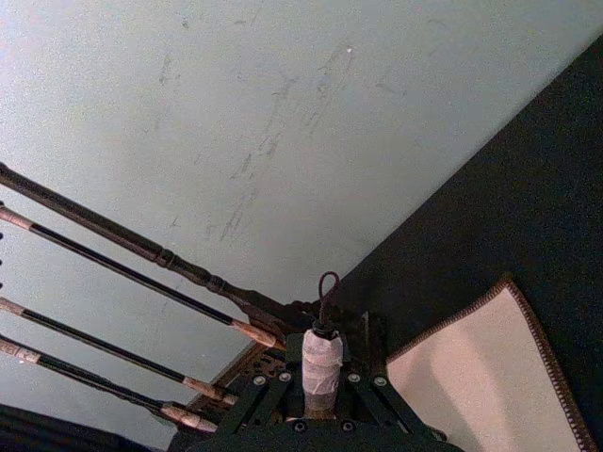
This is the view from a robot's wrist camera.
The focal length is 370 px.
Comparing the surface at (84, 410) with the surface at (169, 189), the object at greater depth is the surface at (84, 410).
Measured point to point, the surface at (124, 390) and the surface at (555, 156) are 452 mm apart.
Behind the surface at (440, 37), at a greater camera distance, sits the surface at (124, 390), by 96 mm.
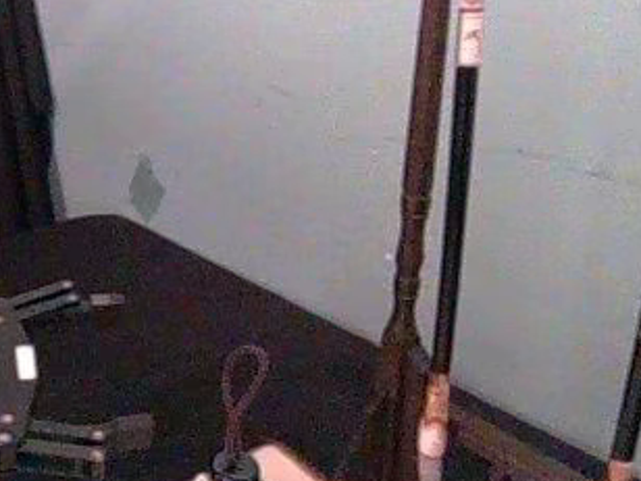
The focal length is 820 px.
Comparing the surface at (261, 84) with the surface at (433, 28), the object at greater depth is the surface at (261, 84).
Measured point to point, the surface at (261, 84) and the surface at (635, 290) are 322 mm apart.
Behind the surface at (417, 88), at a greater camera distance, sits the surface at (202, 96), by 378 mm.
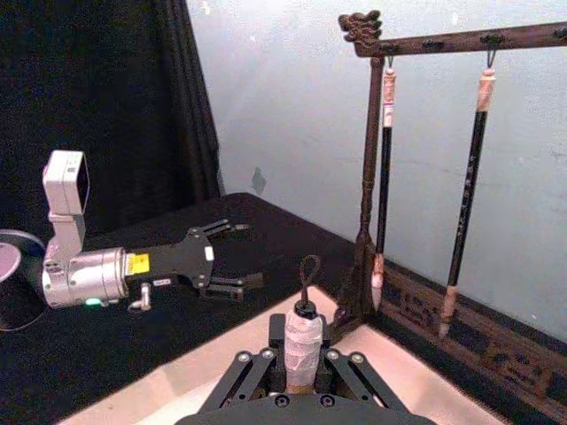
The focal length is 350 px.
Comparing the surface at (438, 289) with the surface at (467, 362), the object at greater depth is the surface at (438, 289).
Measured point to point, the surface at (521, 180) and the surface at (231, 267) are 445 mm apart.
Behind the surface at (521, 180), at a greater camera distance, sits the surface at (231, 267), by 220 mm.
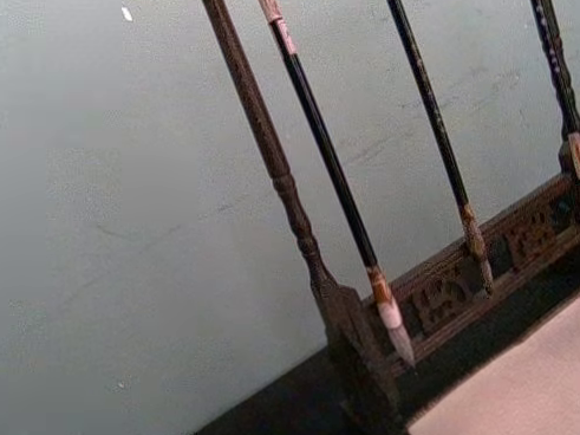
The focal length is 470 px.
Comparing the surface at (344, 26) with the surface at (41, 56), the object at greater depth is the surface at (344, 26).
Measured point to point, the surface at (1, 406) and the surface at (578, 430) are 395 mm apart.
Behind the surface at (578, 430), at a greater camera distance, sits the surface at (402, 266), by 225 mm.
